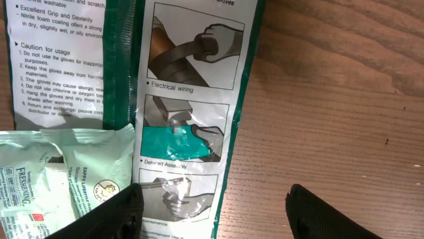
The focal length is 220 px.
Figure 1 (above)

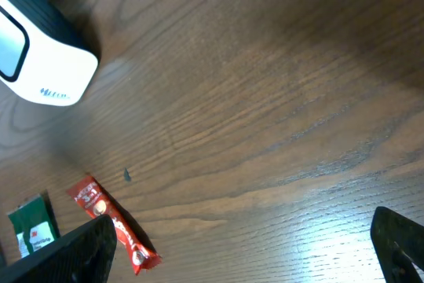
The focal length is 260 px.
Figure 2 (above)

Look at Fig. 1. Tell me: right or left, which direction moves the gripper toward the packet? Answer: left
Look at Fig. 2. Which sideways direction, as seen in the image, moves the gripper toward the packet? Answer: left
